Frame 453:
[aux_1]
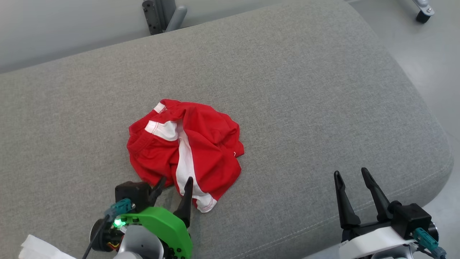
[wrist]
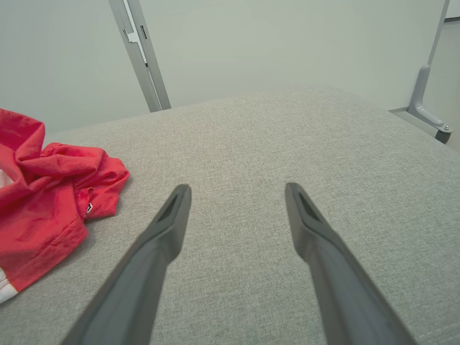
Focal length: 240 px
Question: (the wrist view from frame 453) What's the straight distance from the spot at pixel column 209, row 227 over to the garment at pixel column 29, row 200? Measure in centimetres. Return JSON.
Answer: {"value_cm": 16.3}

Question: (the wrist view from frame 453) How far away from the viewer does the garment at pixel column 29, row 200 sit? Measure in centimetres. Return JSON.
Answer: {"value_cm": 20.3}

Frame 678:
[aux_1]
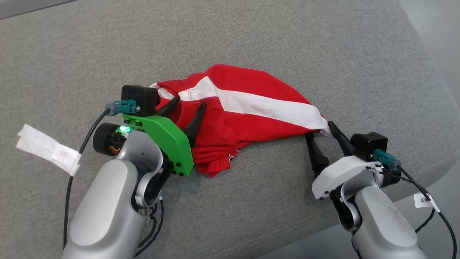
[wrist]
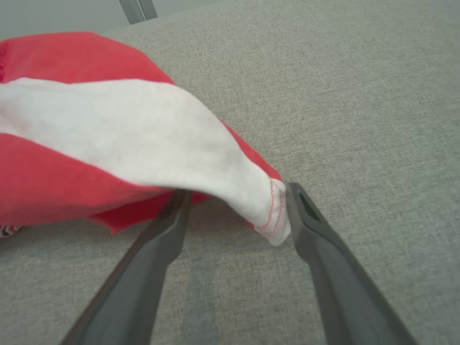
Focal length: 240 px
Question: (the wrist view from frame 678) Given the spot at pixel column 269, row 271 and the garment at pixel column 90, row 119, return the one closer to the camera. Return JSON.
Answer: {"value": "garment at pixel column 90, row 119"}

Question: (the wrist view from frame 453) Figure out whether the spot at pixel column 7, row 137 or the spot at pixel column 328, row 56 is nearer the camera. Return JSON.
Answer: {"value": "spot at pixel column 7, row 137"}

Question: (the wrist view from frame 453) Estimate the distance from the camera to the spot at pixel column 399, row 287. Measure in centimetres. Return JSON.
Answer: {"value_cm": 17.3}

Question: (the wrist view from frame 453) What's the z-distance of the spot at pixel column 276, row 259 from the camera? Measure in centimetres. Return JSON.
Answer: {"value_cm": 19.6}

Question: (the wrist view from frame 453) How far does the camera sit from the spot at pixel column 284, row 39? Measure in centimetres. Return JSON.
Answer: {"value_cm": 74.5}

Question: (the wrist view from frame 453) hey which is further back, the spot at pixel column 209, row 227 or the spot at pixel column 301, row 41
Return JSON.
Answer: {"value": "spot at pixel column 301, row 41"}

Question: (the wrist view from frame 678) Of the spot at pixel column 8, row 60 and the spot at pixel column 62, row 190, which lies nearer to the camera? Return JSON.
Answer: {"value": "spot at pixel column 62, row 190"}

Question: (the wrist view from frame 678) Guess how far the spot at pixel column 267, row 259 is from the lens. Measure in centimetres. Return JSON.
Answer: {"value_cm": 10.7}

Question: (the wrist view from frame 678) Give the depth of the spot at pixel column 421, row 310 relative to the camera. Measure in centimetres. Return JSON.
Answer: {"value_cm": 9.0}

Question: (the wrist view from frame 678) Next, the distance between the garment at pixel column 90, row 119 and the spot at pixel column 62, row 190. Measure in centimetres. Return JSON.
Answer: {"value_cm": 2.6}

